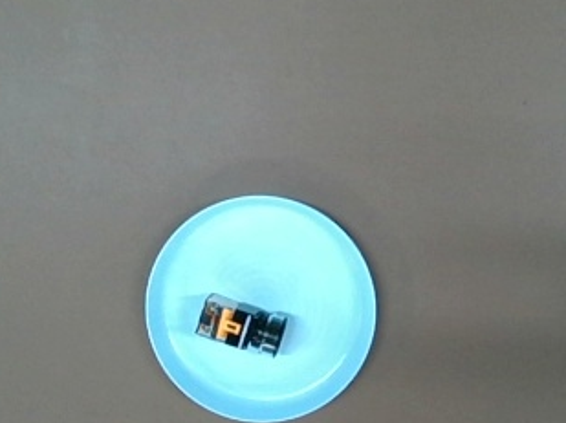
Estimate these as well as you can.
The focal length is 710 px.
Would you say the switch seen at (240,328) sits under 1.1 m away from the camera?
Yes

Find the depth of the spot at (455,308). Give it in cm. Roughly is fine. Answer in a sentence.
The depth of the spot at (455,308) is 57 cm.

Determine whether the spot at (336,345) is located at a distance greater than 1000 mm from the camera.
No

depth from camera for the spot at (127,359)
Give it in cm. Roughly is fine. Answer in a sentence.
Seen from the camera, the spot at (127,359) lies at a depth of 60 cm.

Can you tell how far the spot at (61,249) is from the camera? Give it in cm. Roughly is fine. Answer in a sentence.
The distance from the camera to the spot at (61,249) is 60 cm.

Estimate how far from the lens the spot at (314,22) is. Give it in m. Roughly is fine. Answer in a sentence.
From the viewpoint of this photo, the spot at (314,22) is 0.57 m away.

